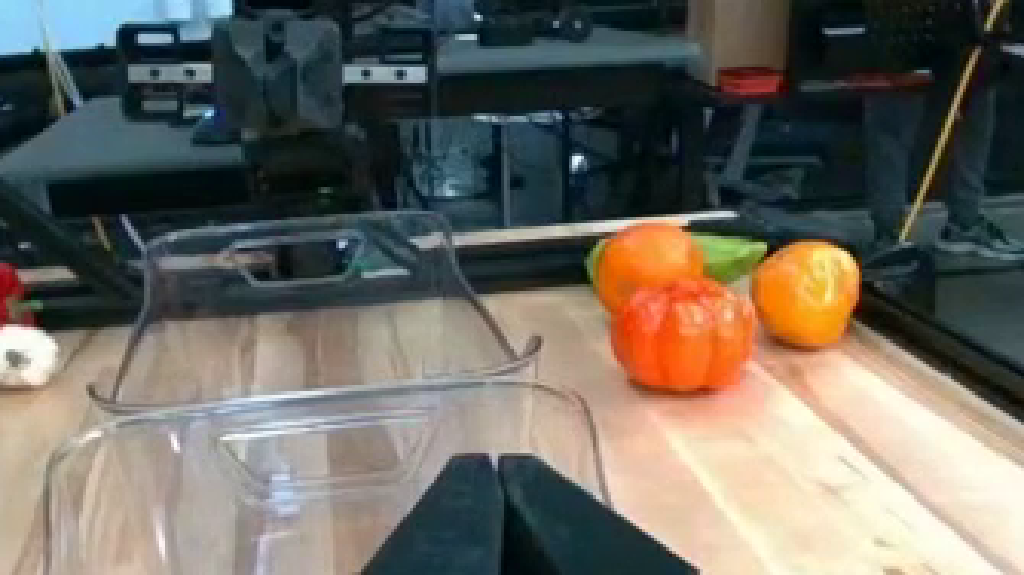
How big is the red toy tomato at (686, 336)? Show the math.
Actual size: about 7.9 cm
Endpoints: (615, 336), (753, 336)
Size in pixels = 753 - 615 = 138 px
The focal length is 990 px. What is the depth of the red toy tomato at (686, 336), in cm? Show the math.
Distance = focal length * actual size / size in pixels = 990 * 7.9 / 138 = 56.7 cm
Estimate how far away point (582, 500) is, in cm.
9.2
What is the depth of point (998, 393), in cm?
54.3
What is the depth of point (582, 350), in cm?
65.5
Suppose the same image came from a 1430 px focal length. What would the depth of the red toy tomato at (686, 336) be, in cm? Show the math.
Distance = focal length * actual size / size in pixels = 1430 * 7.9 / 138 = 81.9 cm
